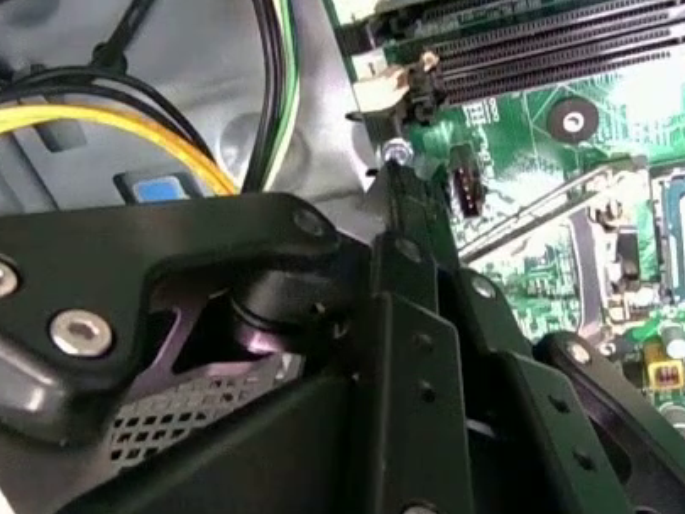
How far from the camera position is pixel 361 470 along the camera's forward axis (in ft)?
0.235

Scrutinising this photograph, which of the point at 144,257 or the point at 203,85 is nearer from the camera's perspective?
the point at 144,257

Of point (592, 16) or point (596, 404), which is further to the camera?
point (592, 16)

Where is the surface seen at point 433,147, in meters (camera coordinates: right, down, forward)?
(0.023, -0.028, 0.170)

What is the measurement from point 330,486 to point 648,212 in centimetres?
12.7

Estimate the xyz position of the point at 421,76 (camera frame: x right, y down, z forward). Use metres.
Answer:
(0.018, -0.040, 0.147)

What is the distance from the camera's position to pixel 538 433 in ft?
0.288

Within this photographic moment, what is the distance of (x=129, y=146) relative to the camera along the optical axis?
199mm

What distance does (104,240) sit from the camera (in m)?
0.085

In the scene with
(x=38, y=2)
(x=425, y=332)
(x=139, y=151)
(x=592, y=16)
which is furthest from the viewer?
(x=139, y=151)

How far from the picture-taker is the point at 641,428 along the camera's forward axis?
0.105 meters

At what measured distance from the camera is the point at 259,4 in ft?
0.503

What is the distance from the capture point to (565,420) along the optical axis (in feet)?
0.303

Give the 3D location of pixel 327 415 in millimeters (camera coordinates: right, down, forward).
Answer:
(-2, 19, 82)

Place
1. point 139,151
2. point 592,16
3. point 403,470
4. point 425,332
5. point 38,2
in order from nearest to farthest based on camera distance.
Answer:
1. point 403,470
2. point 425,332
3. point 592,16
4. point 38,2
5. point 139,151

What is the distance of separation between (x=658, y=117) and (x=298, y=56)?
86 mm

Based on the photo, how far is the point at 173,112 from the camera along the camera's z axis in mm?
138

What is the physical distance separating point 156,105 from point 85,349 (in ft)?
0.263

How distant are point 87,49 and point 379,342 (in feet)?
0.447

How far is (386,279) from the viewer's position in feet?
0.363

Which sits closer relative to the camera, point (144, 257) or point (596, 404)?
point (144, 257)

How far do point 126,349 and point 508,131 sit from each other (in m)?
0.119

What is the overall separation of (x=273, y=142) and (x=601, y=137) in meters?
0.080
